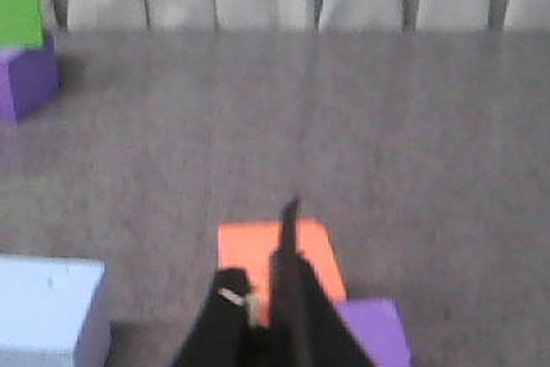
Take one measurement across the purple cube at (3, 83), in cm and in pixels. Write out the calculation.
Real span ≈ 6.0 cm
Endpoints: (2, 48), (6, 120)
Span in pixels = √((6 − 2)² + (120 − 48)²) = 72 px
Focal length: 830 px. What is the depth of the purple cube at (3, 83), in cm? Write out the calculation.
Distance from the camera = focal length × real span ÷ span in pixels = 830 × 6.0 ÷ 72 = 69.2 cm
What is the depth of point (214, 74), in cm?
74.8
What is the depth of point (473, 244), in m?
0.537
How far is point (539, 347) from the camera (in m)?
0.461
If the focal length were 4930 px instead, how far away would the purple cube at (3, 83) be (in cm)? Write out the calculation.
Distance from the camera = focal length × real span ÷ span in pixels = 4930 × 6.0 ÷ 72 = 410.8 cm
